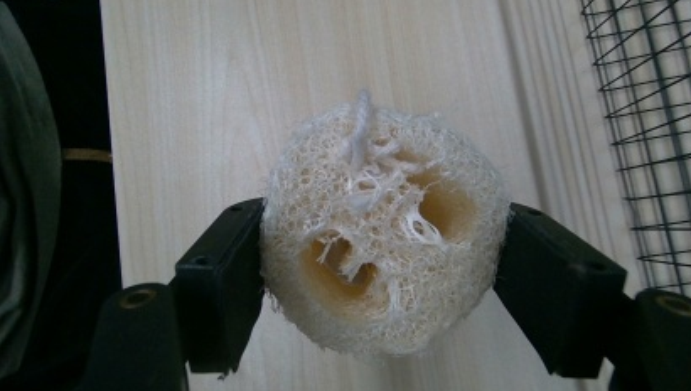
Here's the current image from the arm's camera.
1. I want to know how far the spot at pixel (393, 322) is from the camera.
Around 7.3 cm
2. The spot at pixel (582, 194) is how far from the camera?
Around 17.1 cm
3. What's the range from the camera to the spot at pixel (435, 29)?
Around 18.4 cm
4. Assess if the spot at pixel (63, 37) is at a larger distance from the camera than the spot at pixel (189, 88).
Yes
